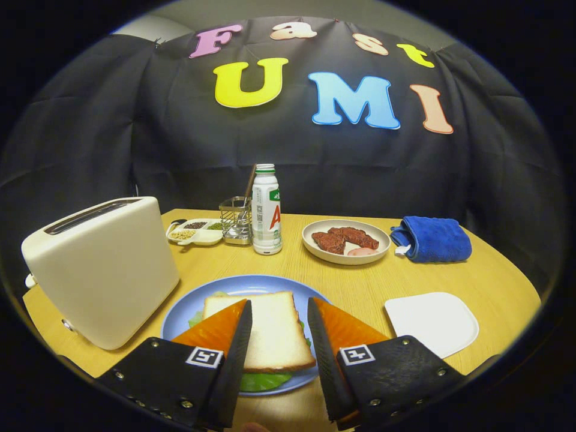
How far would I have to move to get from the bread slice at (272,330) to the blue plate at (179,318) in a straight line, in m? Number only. 0.156
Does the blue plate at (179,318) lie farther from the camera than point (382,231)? nope
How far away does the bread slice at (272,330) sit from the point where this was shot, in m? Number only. 0.129
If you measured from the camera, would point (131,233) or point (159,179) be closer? point (131,233)
